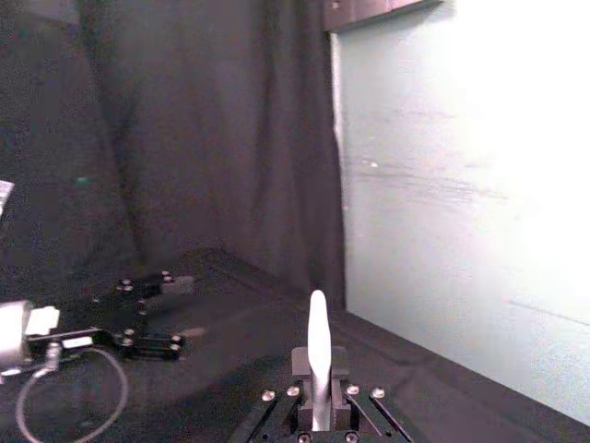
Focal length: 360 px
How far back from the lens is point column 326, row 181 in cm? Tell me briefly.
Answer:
It's 86.8 cm away.
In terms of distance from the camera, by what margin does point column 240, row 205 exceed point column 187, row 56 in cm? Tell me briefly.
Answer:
I'd say 12.6 cm.
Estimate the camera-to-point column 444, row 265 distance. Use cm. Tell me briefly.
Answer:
That's 74.8 cm.
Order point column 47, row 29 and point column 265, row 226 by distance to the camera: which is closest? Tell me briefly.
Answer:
Point column 47, row 29 is nearer the lens.
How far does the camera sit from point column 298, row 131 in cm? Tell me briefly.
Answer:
Roughly 81.3 cm.
